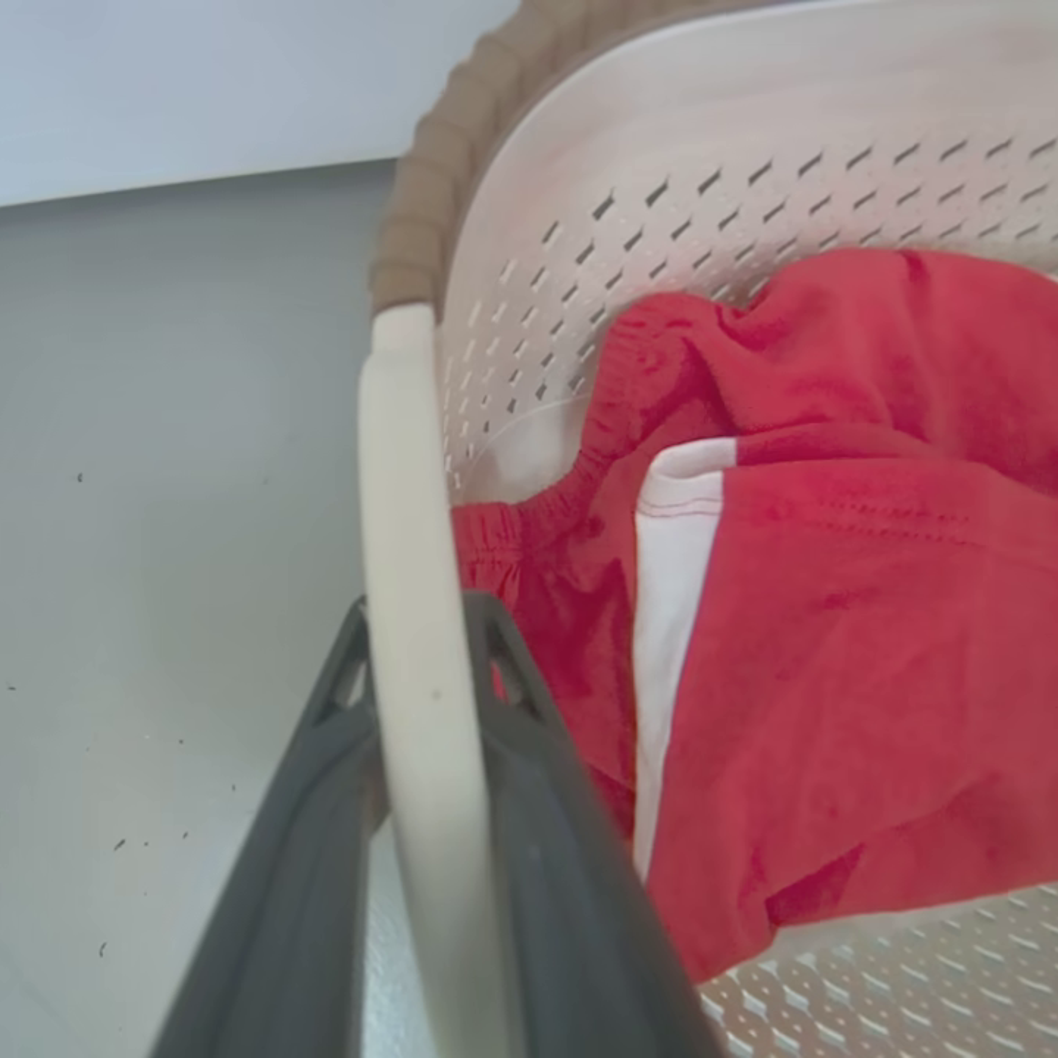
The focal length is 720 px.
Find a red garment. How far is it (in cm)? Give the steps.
Position in the image: (904, 413)
Edges: (790, 268), (930, 905)
Span in the image = √((930 − 790)² + (905 − 268)²) = 652 px
Physical span ≈ 15.5 cm
Depth = focal length × physical span ÷ span in the image = 720 × 15.5 ÷ 652 = 17.1 cm
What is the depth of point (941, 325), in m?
0.173
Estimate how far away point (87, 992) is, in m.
0.204
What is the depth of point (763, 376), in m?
0.167
